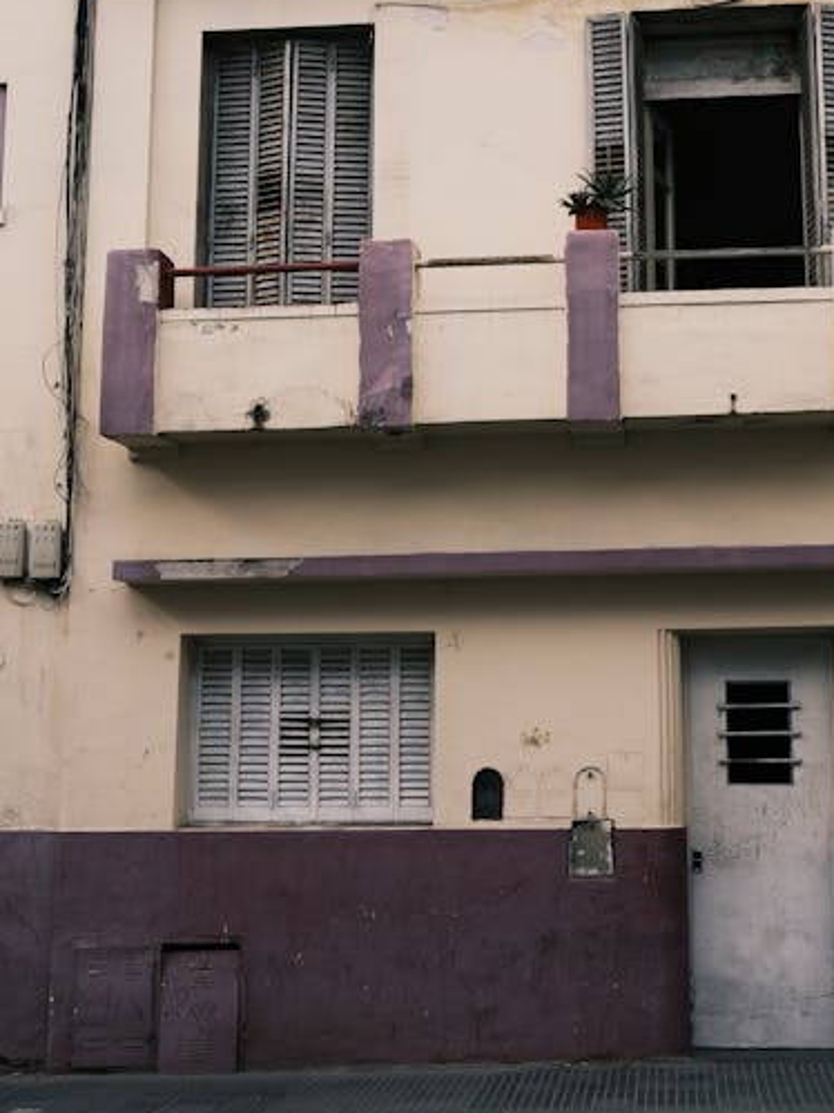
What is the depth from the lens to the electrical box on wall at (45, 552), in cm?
1090.6
